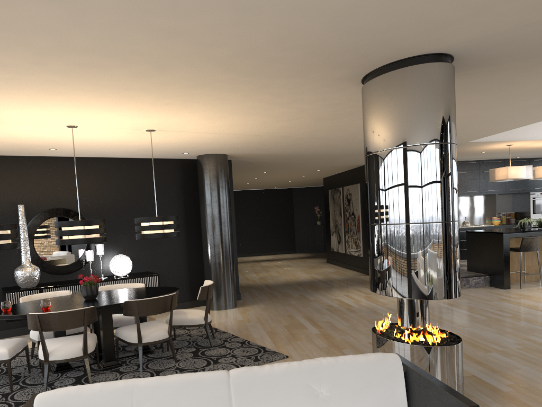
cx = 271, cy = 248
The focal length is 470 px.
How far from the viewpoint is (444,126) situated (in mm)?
3499

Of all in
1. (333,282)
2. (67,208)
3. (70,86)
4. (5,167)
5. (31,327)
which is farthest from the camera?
(333,282)

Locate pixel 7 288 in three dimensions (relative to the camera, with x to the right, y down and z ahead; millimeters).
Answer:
(-3877, 590, 6865)

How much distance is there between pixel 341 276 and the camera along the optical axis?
11.7 m

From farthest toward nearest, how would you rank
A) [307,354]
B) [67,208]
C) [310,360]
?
1. [67,208]
2. [307,354]
3. [310,360]

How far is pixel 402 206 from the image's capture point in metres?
3.66

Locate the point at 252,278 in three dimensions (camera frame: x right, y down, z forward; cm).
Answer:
(-48, 79, 1233)

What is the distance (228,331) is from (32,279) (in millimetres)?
2944

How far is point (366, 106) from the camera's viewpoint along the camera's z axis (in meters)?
3.94

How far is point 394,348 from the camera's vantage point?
151 inches

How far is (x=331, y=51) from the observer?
330 centimetres

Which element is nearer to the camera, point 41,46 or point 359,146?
point 41,46

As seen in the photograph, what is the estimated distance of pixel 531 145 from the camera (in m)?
9.46

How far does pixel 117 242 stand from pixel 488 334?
19.1 feet

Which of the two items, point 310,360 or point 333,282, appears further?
point 333,282

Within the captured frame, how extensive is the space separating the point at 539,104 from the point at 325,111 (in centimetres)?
259

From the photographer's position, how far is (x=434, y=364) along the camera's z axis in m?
3.62

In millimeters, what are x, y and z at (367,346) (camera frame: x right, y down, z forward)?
(1139, 1167, 5542)

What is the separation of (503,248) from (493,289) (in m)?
0.80

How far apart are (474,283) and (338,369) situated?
7457 mm

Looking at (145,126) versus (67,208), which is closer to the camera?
(145,126)

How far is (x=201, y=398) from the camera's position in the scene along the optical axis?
2379mm

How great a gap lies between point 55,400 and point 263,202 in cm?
1720
